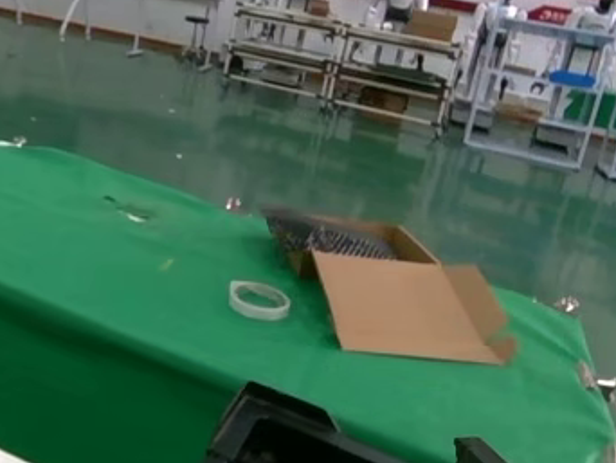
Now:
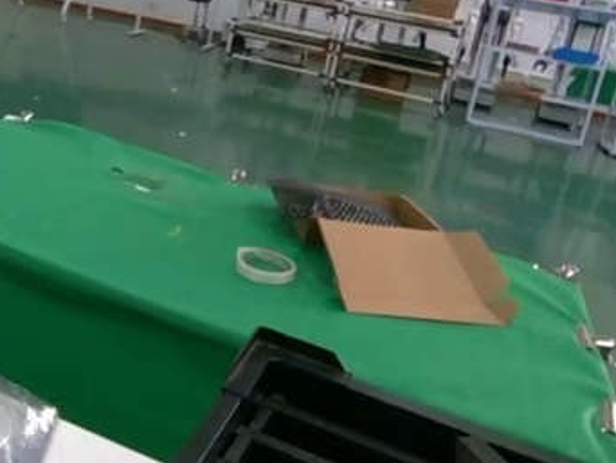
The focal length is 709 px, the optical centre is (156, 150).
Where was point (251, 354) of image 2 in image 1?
[239, 410]
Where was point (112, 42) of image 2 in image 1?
[110, 62]
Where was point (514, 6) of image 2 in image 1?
[510, 29]
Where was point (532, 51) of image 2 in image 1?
[529, 73]
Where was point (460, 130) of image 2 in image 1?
[457, 152]
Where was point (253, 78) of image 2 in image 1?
[250, 99]
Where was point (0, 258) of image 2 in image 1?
out of view
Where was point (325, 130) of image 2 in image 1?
[322, 152]
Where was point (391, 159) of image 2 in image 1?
[389, 182]
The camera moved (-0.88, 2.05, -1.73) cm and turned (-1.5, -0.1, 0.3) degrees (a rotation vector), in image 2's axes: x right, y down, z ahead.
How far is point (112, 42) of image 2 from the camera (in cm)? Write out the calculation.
In image 1: (110, 62)
Lens distortion: small
Corrected for the turn = (110, 62) rotated by (1.5, 0.1, -0.3) degrees = (111, 43)
Shift in x = 111 − 112 = -1 px, too small to triangulate
Depth by eye ≈ 690.7 cm
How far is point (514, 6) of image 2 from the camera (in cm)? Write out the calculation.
In image 1: (510, 29)
Lens distortion: small
Corrected for the turn = (510, 29) rotated by (1.5, 0.1, -0.3) degrees = (513, 8)
Shift in y = 8 − 6 = 2 px, too small to triangulate
Depth by eye ≈ 600.3 cm
